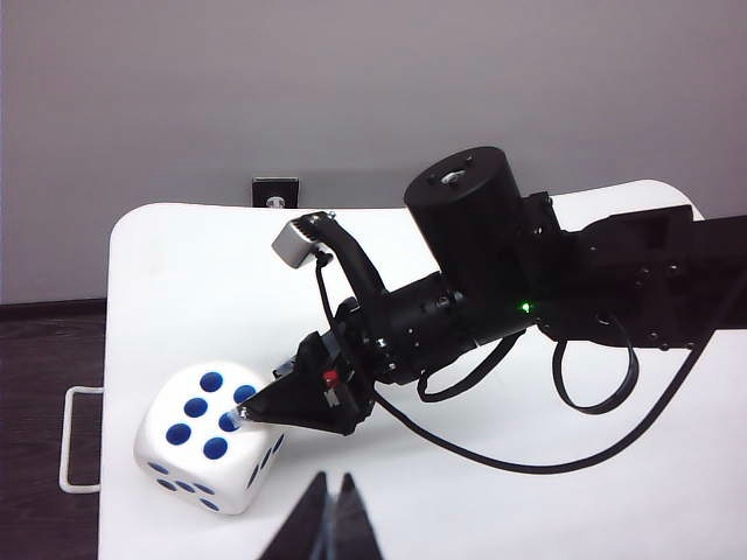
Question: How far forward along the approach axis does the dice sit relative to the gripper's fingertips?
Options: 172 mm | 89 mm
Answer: 172 mm

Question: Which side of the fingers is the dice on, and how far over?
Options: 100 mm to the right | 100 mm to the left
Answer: 100 mm to the left

